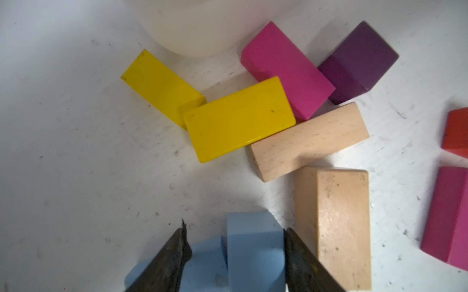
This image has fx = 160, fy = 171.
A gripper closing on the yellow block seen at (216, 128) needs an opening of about 2.7 centimeters.
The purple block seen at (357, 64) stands 2.9 centimeters high.
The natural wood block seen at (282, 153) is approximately 2.3 centimeters in width.
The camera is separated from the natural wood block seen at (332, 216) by 8.8 centimeters.
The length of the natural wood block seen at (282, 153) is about 7.5 centimeters.
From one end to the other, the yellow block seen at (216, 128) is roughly 5.7 centimeters.
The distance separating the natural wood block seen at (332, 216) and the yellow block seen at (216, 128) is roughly 7.6 centimeters.
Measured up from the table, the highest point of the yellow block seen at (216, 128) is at 2.8 centimeters.
